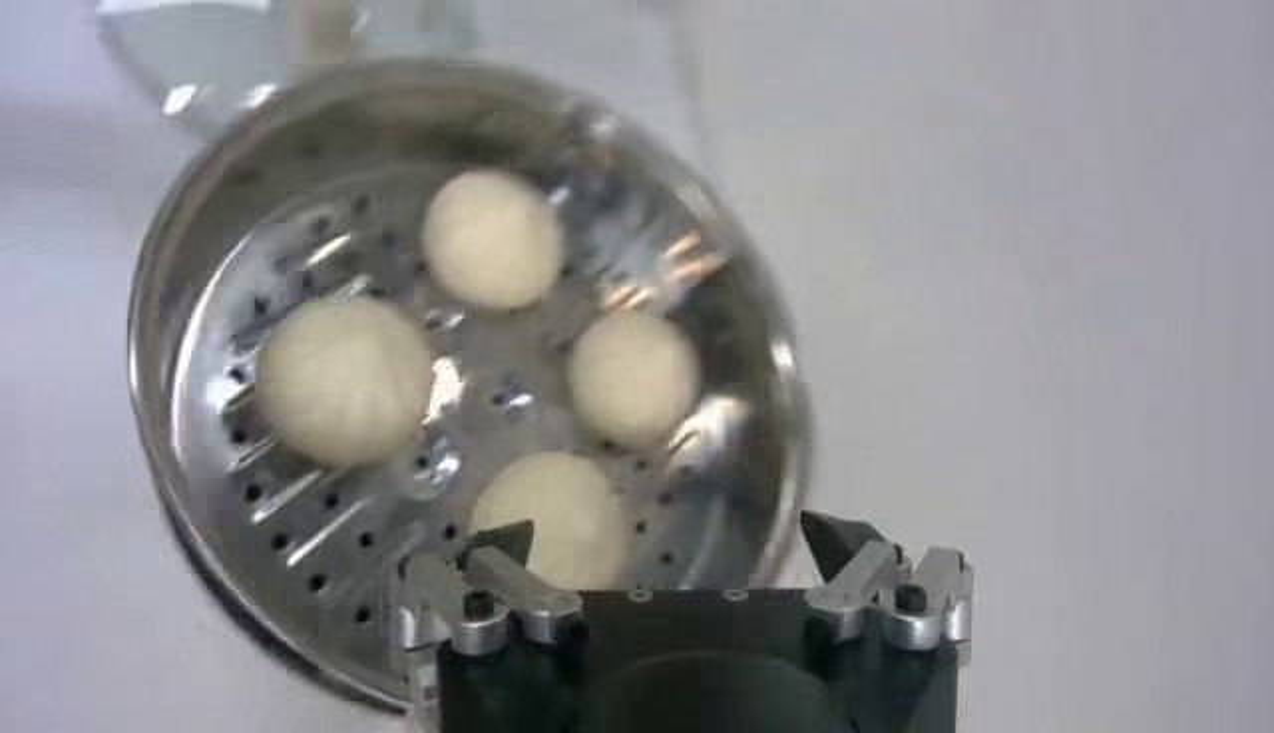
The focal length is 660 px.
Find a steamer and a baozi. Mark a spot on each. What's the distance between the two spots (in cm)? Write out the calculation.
Steamer: pixel (146, 357), depth ≈ 21.3 cm
Baozi: pixel (492, 238), depth ≈ 33.2 cm
Difference in the image plane ≈ 10.8 cm
Depth difference = 33.2 − 21.3 = 11.9 cm
Distance = √(difference in the image plane² + depth difference²) = √(10.8² + 11.9²) = 16.1 cm
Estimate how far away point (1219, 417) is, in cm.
42.9
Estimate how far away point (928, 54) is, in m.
0.51
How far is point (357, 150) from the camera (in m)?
0.33
